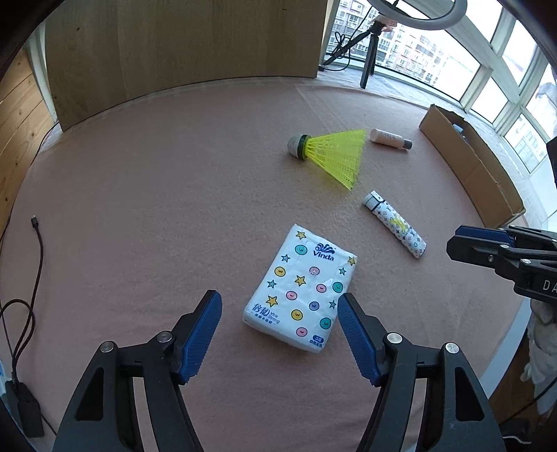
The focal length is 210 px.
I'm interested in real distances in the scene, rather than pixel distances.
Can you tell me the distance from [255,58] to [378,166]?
29.8 cm

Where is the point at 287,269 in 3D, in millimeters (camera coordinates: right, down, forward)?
(4, 20, 134)

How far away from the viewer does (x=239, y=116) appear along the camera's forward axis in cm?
24.7

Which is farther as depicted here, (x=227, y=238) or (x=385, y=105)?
(x=385, y=105)

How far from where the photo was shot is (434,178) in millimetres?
252

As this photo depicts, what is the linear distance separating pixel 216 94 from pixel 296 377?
37.6 centimetres

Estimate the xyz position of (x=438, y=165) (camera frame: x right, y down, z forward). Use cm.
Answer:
(26.6, -12.2, 27.3)

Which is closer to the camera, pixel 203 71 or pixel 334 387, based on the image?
pixel 334 387

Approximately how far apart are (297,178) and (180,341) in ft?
0.58

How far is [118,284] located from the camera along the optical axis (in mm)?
136

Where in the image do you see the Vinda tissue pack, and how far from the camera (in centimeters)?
(301, 287), 12.9 centimeters

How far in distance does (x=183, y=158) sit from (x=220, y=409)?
234mm

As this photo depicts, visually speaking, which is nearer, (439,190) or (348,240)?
(348,240)

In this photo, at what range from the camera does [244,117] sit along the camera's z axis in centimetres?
24.7

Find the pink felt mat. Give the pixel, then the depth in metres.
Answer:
(157, 209), 0.172 metres

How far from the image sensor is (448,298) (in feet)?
0.55

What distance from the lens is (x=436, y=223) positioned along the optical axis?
21.0 centimetres

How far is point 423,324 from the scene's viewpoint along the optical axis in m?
0.15

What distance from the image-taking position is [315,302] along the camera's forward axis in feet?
0.41
